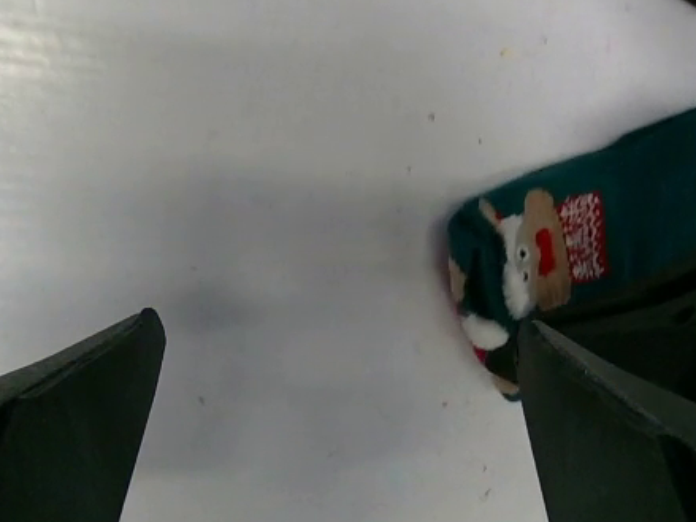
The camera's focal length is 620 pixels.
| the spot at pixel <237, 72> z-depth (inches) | 8.7 |
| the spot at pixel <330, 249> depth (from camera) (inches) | 9.7 |
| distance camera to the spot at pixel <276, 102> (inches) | 9.0 |
